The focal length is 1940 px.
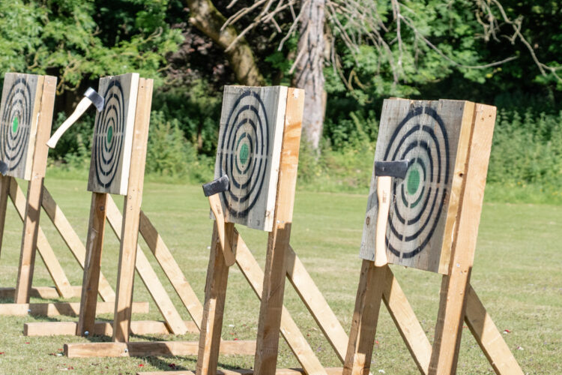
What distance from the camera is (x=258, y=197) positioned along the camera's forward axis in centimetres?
1168

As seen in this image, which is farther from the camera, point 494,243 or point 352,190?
point 352,190

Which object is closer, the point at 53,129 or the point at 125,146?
the point at 125,146

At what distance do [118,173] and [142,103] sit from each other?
1.80 ft

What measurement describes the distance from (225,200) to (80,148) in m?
43.5

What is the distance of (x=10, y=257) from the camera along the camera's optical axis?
24.0m

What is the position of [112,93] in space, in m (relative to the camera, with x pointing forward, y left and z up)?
(15.01, 1.30, 0.73)

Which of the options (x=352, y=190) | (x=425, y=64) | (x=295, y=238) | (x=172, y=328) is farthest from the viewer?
(x=425, y=64)

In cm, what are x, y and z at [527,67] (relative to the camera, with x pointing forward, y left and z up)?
(6306, -799, 388)

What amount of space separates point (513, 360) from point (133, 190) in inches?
214

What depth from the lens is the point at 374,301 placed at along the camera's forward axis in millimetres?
9866

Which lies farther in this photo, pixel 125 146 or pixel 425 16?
pixel 425 16

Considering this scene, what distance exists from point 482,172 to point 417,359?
1496 millimetres

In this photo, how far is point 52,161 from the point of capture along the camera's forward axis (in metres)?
57.7

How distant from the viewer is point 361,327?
32.3ft

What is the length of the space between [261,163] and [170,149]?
41.7 meters

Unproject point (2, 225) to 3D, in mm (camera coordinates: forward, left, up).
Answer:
(17983, 2574, -350)

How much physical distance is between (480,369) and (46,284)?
755 cm

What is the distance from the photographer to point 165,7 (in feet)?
178

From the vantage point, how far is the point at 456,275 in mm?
9014

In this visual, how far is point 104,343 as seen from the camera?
14293 mm

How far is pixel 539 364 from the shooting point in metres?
14.8

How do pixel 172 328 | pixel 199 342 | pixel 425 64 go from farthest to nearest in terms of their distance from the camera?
pixel 425 64
pixel 172 328
pixel 199 342
